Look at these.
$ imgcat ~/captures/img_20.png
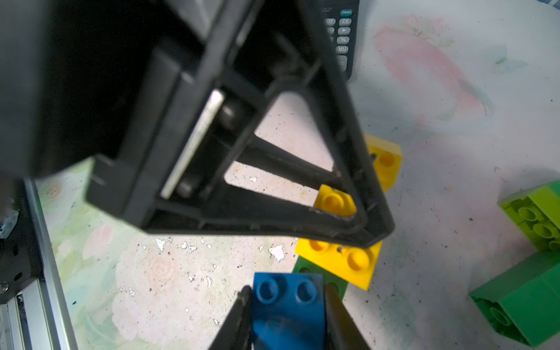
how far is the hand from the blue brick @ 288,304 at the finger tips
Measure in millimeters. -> 17
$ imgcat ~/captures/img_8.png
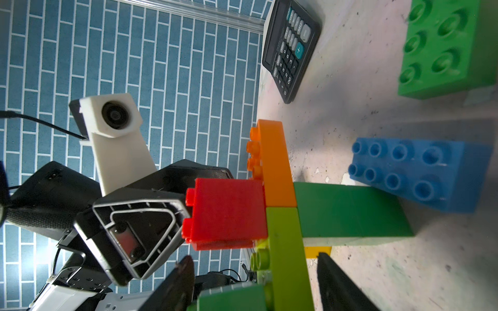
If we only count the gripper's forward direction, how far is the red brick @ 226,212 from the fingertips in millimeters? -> 10
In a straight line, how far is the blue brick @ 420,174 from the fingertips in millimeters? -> 99
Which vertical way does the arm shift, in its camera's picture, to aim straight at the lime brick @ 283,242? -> up
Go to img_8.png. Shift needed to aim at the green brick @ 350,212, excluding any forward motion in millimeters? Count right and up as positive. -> [60, 13]
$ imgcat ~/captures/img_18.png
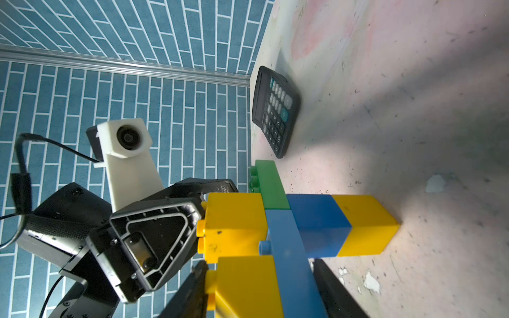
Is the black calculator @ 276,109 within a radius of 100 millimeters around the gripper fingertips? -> no
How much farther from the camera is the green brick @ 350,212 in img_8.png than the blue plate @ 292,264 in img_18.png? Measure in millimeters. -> 23
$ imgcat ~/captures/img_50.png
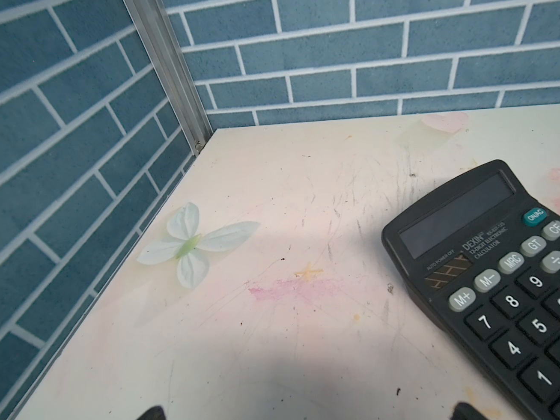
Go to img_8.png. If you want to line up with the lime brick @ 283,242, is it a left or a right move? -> right
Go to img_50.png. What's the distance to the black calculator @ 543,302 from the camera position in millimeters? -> 166
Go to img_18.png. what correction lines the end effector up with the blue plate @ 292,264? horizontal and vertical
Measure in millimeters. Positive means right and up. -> [16, 10]
